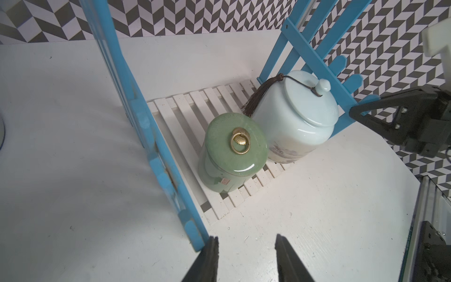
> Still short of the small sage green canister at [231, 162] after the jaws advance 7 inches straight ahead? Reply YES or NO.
NO
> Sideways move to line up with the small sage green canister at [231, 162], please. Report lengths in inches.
left: 0.4 inches
